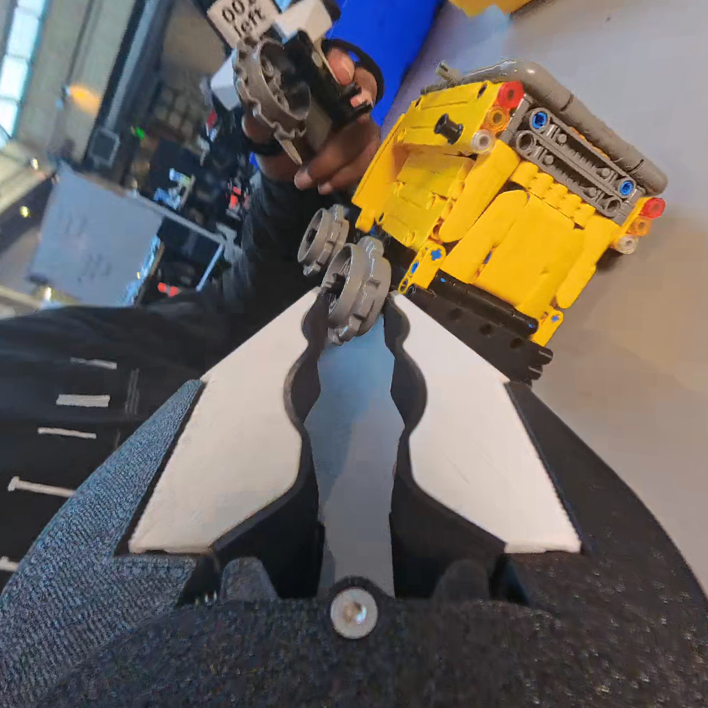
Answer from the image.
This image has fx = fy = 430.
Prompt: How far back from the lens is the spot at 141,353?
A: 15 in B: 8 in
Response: A

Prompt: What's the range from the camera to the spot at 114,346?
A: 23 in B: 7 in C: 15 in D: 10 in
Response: C

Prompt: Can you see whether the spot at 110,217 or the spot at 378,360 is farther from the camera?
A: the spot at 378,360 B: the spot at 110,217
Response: B

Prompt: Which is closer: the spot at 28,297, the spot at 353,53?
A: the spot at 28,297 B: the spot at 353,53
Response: B

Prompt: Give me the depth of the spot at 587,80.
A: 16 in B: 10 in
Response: B

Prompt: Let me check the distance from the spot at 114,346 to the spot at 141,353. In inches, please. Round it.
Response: 1 in.

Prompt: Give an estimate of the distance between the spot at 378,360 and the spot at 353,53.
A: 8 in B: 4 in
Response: A

